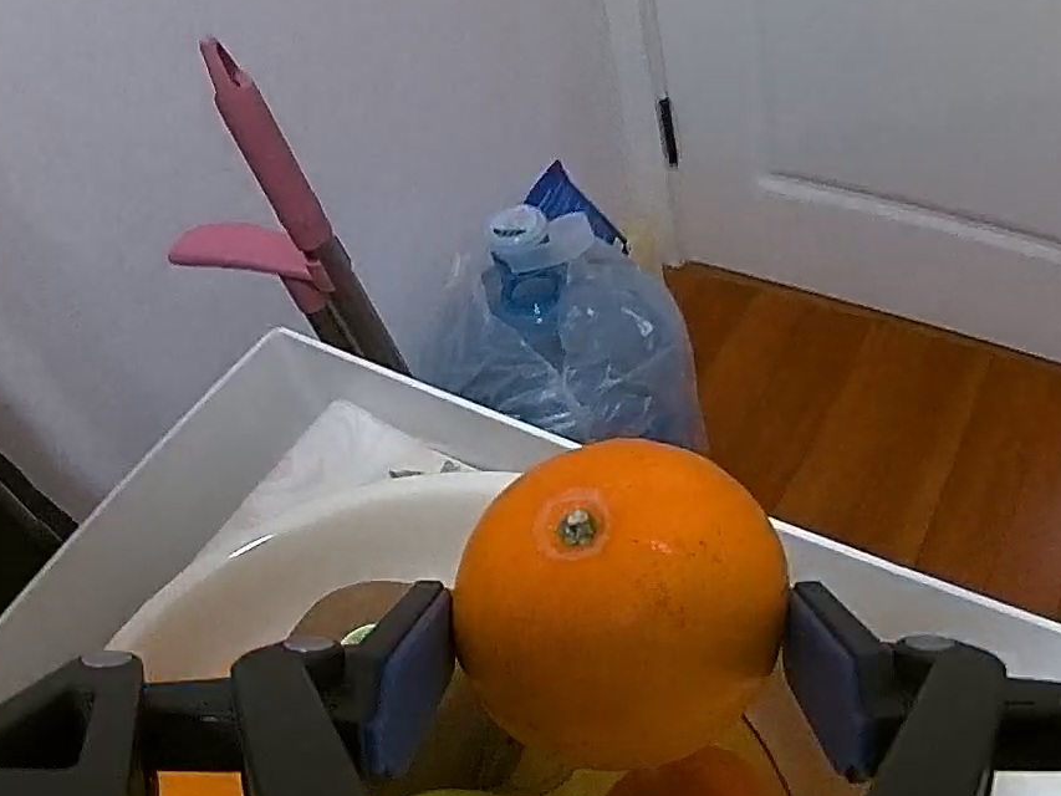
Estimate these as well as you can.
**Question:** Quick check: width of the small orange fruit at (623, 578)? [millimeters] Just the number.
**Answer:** 46

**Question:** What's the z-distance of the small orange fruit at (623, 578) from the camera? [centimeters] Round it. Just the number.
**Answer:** 12

